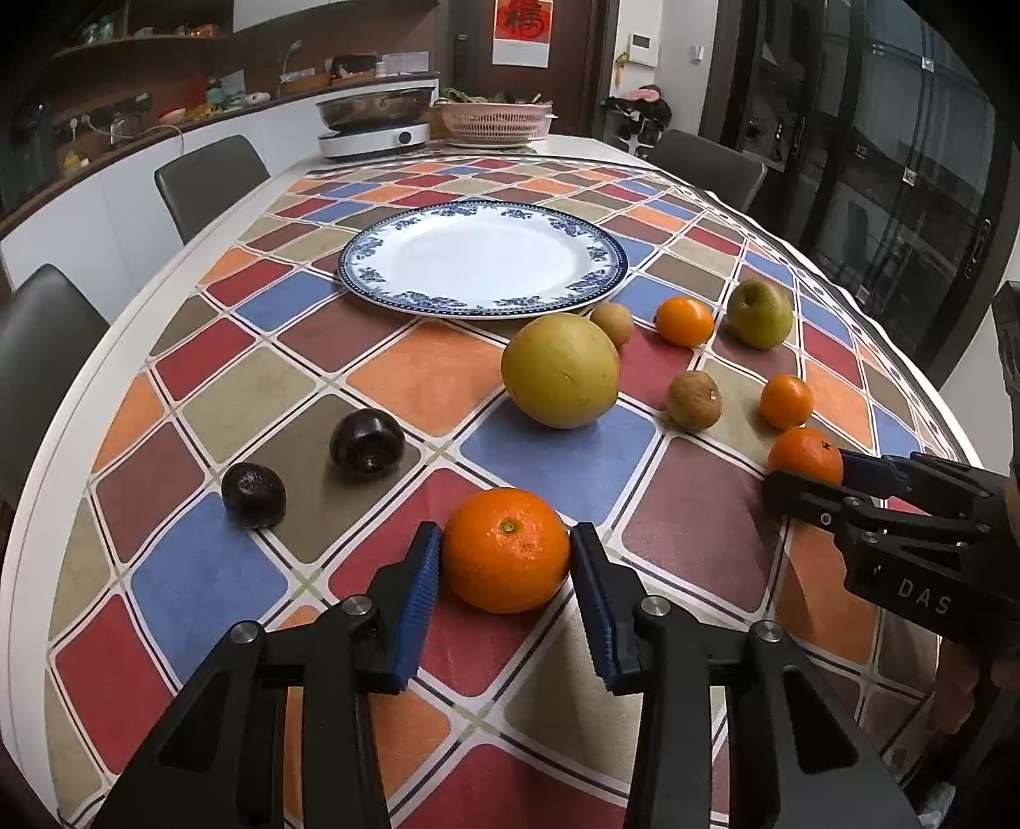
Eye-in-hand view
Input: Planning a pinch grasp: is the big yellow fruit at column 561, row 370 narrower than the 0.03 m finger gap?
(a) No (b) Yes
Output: a
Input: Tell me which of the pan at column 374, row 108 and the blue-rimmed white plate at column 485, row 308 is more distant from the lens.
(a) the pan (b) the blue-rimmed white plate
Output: a
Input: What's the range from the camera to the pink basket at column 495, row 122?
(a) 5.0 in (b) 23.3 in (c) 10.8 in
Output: b
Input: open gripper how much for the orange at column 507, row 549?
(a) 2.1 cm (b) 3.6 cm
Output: b
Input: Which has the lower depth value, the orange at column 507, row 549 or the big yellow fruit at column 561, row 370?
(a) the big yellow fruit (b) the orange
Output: b
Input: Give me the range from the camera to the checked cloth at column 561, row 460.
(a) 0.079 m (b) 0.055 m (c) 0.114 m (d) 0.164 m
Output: d
